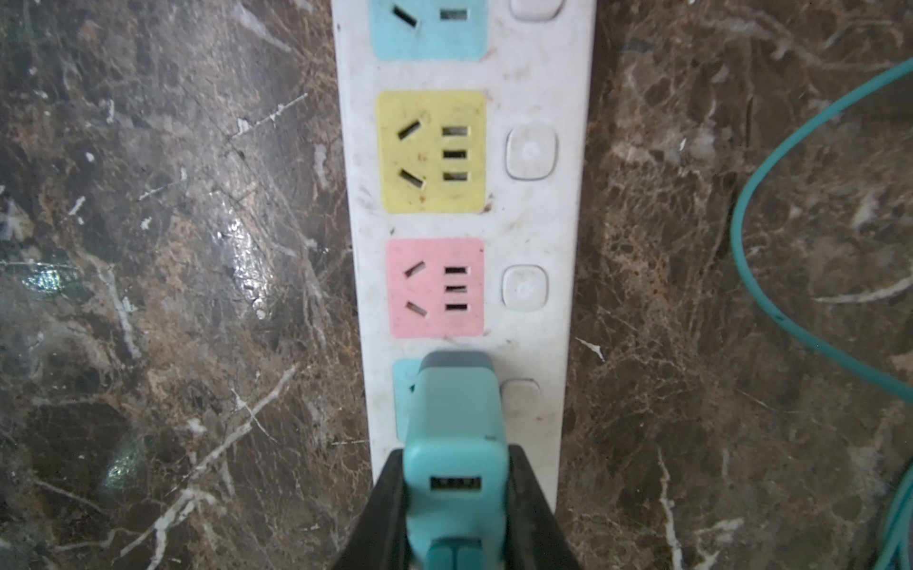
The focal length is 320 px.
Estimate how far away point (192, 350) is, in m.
0.148
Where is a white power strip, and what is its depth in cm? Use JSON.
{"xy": [538, 223], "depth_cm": 10.7}
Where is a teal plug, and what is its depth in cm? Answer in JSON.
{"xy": [455, 410], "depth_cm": 8.6}
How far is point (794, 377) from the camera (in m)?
0.157
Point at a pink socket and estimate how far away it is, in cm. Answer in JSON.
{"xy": [434, 289], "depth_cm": 11.1}
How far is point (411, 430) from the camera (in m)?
0.081
